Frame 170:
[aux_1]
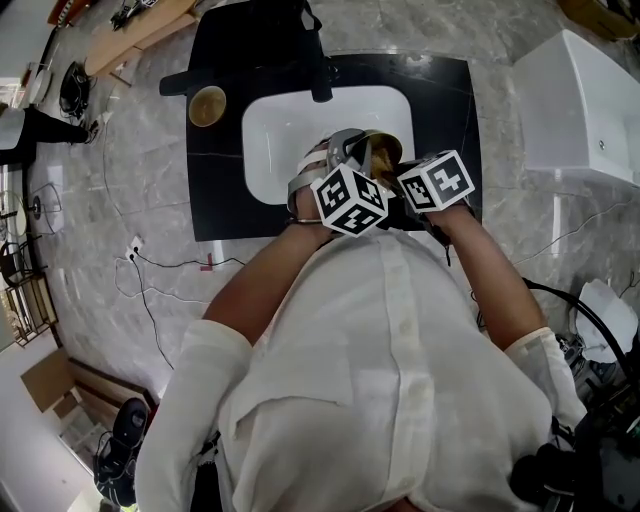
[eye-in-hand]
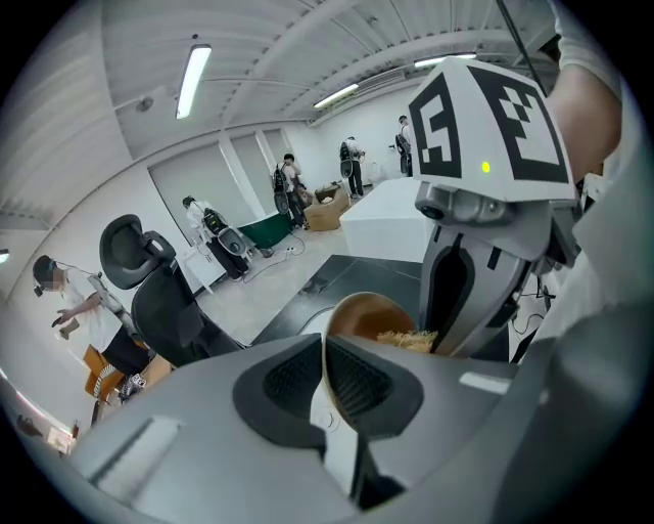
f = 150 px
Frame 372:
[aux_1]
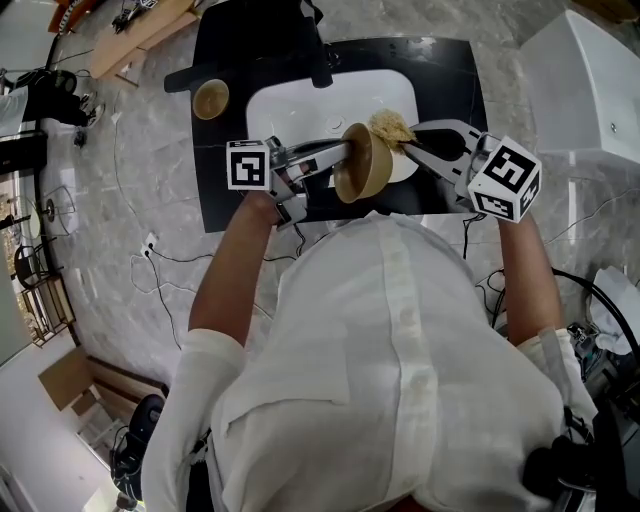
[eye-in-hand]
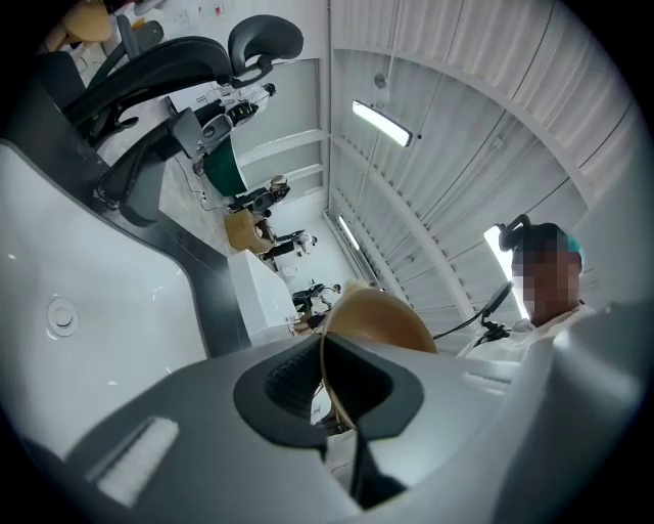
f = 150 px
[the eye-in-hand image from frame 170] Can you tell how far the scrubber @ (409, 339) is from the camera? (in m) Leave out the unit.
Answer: 0.11
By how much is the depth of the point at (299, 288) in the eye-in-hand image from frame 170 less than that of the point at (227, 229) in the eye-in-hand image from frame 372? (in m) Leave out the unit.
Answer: 0.63
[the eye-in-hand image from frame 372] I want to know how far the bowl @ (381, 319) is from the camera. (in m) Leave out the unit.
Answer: 0.14
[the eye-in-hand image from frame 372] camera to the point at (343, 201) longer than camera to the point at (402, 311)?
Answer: yes
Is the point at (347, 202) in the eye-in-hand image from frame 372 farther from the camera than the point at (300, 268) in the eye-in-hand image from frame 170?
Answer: yes
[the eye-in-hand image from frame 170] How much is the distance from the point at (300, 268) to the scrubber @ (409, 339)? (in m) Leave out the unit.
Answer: 1.95
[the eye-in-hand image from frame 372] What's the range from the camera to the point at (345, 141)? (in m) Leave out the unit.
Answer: 2.99
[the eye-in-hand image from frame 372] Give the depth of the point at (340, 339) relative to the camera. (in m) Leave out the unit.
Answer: 0.09
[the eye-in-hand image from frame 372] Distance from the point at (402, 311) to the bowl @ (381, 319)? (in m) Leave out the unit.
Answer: 0.02
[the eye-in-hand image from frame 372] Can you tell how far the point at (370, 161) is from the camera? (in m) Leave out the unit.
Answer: 2.56
